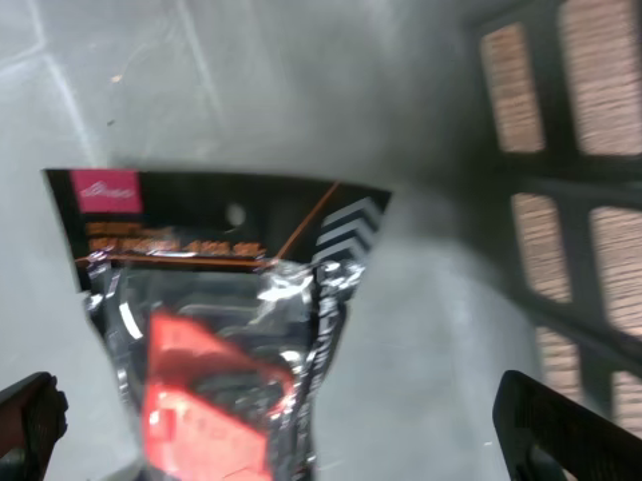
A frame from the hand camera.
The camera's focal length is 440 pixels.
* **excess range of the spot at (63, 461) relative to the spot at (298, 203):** 2.1 centimetres
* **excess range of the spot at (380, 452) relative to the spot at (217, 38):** 3.8 centimetres
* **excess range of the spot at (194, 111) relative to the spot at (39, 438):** 2.8 centimetres
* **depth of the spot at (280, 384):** 12.5 centimetres
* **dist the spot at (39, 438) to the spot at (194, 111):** 8.2 centimetres
